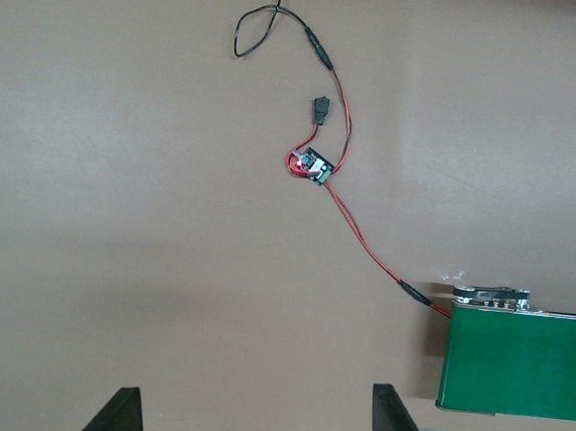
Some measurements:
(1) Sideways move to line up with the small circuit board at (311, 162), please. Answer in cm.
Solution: 5.0 cm right or so.
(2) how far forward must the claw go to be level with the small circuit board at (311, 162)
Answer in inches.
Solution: 16.6 in forward.
